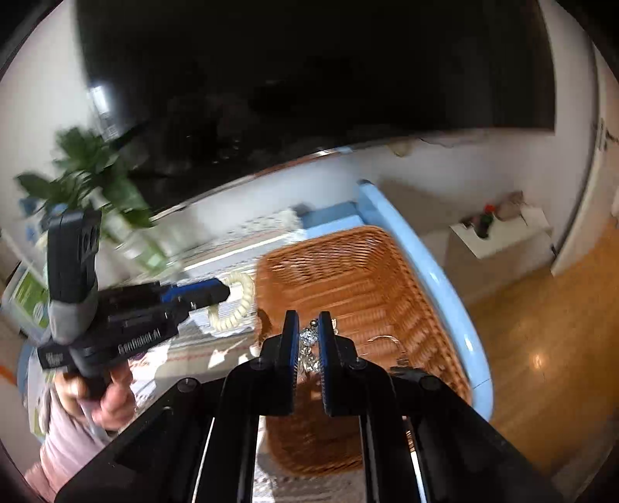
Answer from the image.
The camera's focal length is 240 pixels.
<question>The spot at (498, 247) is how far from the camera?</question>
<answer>51.6 cm from the camera.</answer>
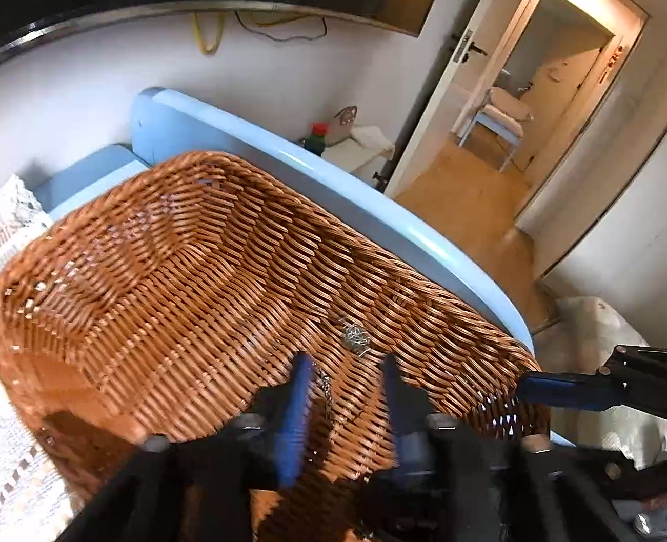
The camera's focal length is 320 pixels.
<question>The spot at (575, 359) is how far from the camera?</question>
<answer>76.4 cm from the camera.</answer>
